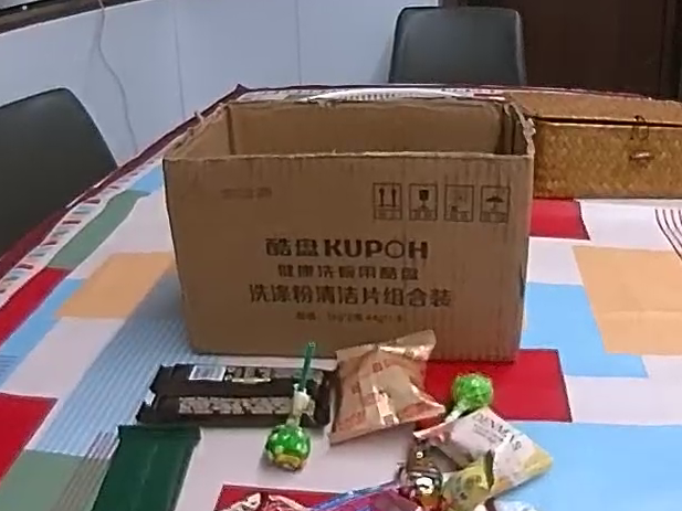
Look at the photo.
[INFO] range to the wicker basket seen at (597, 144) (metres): 0.717
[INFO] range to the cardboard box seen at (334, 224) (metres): 0.406
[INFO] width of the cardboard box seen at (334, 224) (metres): 0.224
